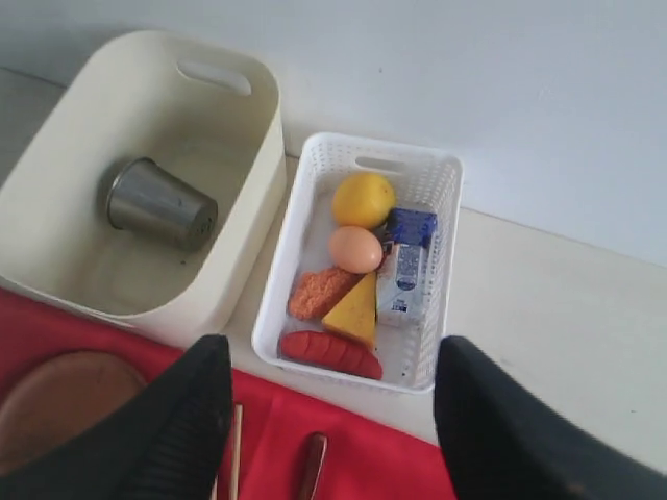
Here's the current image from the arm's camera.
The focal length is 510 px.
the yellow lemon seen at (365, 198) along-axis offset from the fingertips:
36.4 centimeters
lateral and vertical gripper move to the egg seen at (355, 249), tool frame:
Right: 2.5 centimeters; down: 10.7 centimeters
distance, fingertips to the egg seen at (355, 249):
35.1 centimeters
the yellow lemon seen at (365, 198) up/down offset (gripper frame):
Down: 6.8 centimeters
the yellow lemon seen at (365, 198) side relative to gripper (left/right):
Right
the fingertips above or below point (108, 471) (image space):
Above
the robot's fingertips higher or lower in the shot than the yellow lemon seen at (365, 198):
Lower
